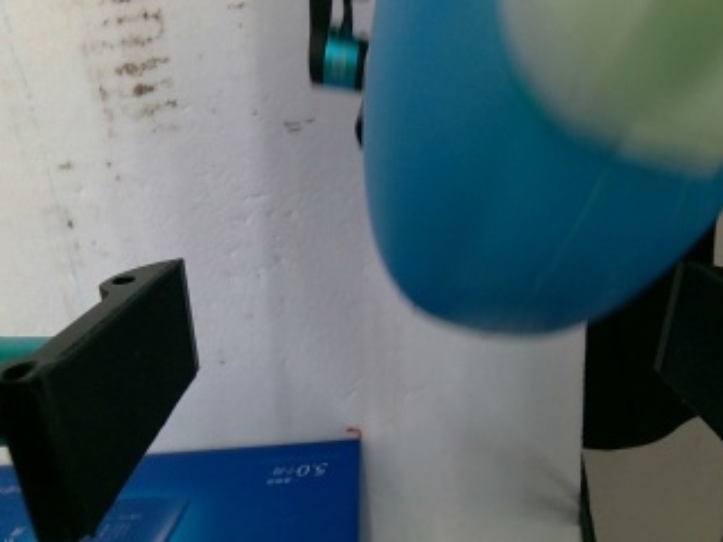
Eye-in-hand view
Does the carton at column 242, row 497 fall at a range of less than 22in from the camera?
Yes.
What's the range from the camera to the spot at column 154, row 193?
Roughly 27.4cm.
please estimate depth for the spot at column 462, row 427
Roughly 30.8cm.
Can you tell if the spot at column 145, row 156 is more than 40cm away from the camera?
No.
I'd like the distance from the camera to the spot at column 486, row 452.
Roughly 31.2cm.
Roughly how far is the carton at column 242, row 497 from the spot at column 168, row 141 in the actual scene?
Roughly 19.7cm.
